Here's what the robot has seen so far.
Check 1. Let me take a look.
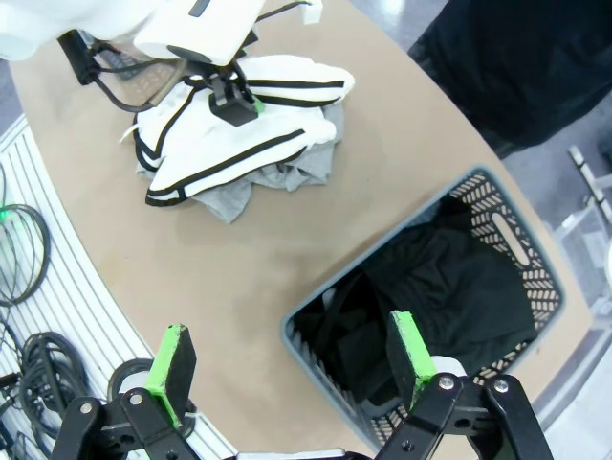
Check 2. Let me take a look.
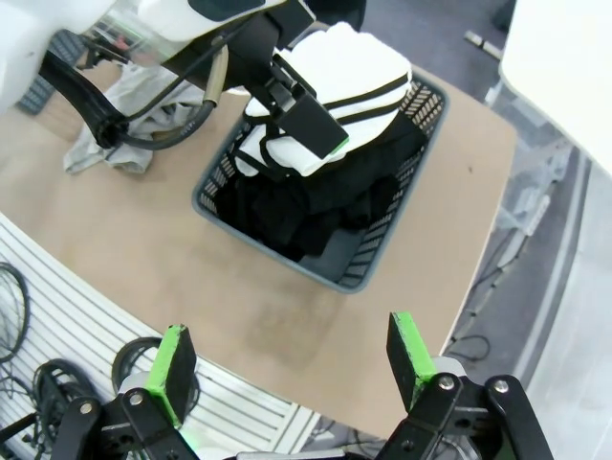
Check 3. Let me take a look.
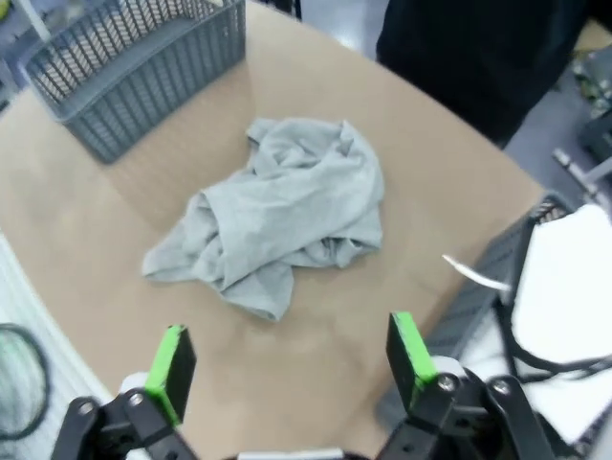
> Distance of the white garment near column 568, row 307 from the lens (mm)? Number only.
207
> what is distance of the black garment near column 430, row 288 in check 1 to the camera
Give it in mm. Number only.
341
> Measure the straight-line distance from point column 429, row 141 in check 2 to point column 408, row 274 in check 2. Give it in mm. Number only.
203
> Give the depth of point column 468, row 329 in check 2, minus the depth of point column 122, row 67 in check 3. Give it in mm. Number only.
911
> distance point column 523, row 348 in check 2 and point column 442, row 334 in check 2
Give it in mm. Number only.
1286
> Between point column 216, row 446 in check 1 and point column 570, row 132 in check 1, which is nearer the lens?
point column 216, row 446 in check 1
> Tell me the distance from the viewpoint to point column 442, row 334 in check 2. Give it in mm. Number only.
497
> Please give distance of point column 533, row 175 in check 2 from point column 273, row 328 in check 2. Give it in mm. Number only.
1576
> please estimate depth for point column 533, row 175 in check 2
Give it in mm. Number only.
1444
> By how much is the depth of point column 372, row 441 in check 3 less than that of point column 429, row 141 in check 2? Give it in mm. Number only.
72
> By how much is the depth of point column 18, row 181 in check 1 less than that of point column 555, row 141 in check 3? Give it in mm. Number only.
988
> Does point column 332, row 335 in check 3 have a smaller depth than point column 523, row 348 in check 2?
Yes.
